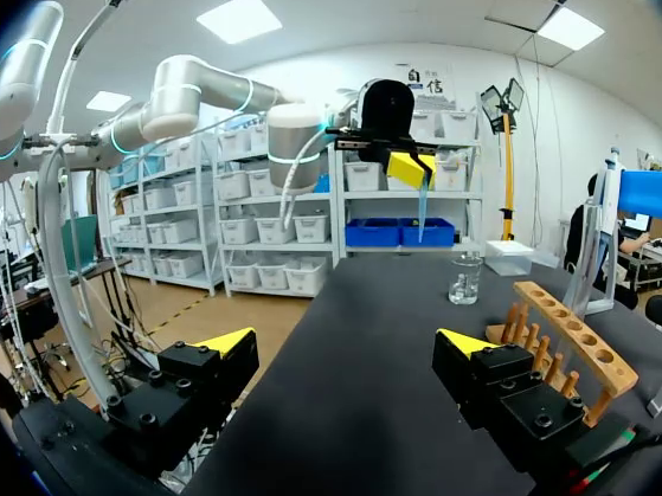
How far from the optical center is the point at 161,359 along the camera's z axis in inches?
2.57

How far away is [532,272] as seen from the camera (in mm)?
505

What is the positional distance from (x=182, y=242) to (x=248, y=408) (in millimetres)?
2794

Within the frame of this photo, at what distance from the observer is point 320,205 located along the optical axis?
2382 mm

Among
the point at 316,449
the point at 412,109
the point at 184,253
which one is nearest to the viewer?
the point at 316,449

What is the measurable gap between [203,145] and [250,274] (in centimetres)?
140.2

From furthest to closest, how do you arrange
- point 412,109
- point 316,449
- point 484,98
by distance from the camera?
point 484,98 > point 412,109 > point 316,449

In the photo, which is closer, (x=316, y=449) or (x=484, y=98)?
(x=316, y=449)

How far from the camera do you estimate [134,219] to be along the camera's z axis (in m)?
2.807

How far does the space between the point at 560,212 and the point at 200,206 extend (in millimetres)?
3783

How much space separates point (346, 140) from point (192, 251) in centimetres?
301.4

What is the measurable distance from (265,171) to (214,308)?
4.334 feet

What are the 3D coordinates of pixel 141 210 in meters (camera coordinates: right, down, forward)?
(-2.422, -0.464, 2.482)

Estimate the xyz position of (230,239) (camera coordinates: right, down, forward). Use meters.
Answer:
(-0.944, -0.075, 2.213)

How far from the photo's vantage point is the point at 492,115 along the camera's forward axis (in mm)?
1617

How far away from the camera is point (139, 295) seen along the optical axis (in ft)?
7.661

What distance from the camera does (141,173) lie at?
2.408 metres

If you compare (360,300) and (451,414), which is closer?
(451,414)

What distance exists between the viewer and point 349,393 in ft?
0.790

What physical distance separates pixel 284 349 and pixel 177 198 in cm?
258.8

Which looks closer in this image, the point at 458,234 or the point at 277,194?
the point at 458,234

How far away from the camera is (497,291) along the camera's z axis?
0.444 m

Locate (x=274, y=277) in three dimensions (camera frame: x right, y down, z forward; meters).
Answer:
(-0.503, 0.260, 2.161)
